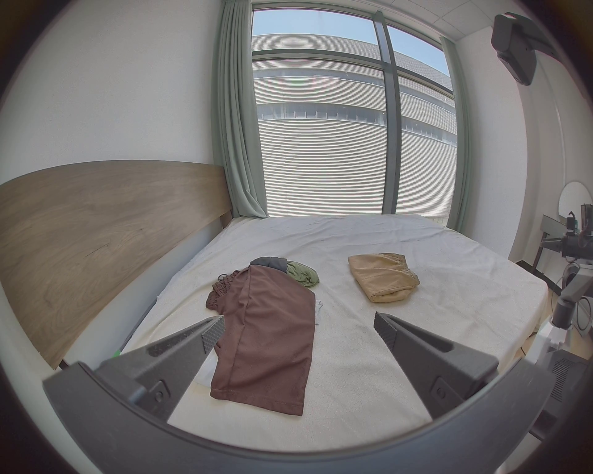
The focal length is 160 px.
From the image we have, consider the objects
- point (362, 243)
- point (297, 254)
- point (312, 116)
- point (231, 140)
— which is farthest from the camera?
point (312, 116)

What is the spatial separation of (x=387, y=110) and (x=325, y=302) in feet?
6.340

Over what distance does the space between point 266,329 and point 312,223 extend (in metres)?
0.976

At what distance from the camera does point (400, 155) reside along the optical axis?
1.323m

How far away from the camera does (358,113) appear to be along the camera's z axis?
1.270 meters

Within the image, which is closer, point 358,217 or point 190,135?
point 190,135

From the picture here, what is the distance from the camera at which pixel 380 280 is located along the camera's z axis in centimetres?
49.2

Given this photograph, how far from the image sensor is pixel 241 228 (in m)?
1.112

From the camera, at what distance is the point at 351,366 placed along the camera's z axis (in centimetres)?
27.7

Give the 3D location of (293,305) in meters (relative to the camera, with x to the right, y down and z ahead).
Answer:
(-0.008, 0.185, 0.417)

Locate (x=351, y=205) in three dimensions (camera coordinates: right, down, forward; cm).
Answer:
(57.8, -33.6, 160.9)

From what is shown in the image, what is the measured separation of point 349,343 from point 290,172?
4.534ft

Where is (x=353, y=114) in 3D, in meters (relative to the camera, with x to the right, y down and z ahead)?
(0.561, -1.204, 1.272)

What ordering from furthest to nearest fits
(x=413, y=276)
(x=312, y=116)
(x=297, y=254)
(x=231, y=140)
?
(x=312, y=116) → (x=231, y=140) → (x=297, y=254) → (x=413, y=276)

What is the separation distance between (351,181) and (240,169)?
1.065 m

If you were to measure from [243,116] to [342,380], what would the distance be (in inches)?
63.21

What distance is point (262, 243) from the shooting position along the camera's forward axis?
34.49 inches

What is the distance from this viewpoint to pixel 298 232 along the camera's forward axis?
1044 millimetres

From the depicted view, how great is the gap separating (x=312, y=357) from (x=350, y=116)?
180.7 centimetres

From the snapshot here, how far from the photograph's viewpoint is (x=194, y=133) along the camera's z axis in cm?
83.2

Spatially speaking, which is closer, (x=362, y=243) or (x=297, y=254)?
(x=297, y=254)

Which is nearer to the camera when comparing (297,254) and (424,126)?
(297,254)
